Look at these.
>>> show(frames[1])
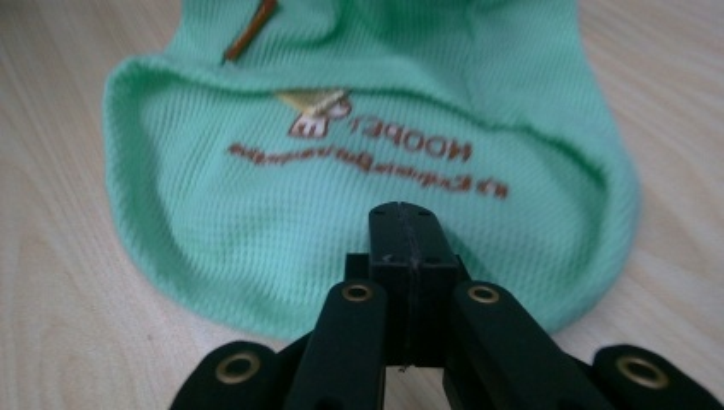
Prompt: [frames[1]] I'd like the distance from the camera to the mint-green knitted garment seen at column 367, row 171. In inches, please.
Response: 4.5 inches

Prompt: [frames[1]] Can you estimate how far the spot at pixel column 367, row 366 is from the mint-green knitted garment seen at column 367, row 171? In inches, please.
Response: 2.8 inches

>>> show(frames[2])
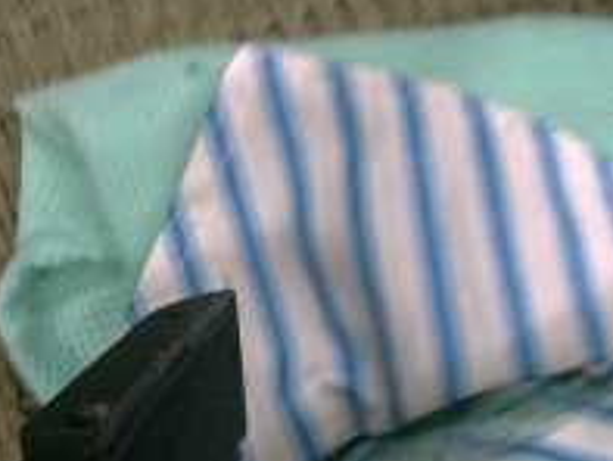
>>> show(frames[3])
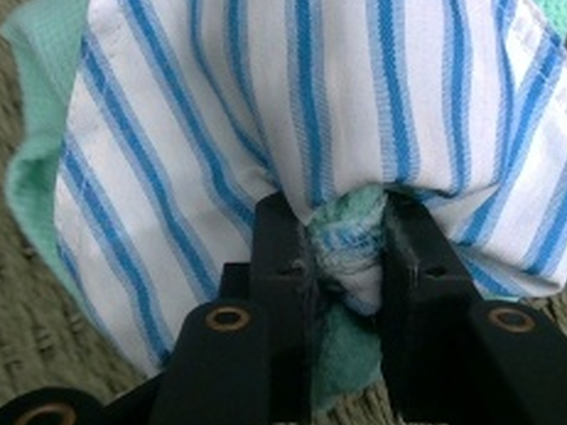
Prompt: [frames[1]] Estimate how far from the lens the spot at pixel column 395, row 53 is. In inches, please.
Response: 5.8 inches

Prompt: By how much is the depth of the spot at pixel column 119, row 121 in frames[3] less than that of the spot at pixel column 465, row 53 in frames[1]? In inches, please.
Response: 1.7 inches

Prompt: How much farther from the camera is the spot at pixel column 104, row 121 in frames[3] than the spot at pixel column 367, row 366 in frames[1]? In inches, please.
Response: 2.1 inches

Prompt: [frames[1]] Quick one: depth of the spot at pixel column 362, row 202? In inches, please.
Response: 4.1 inches

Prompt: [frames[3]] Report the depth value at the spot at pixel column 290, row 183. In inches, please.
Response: 3.6 inches

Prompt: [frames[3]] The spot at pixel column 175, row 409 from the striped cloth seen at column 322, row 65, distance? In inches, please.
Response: 2.2 inches

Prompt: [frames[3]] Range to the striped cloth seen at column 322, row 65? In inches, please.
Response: 3.3 inches

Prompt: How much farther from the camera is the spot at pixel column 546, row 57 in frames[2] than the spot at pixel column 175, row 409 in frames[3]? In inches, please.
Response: 4.4 inches

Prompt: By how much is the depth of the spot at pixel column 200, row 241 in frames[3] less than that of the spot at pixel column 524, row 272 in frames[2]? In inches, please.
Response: 1.1 inches

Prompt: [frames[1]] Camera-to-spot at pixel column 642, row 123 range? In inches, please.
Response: 5.0 inches

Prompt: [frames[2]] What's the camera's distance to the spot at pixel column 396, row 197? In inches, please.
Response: 5.8 inches

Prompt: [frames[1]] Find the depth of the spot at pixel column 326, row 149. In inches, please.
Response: 5.2 inches

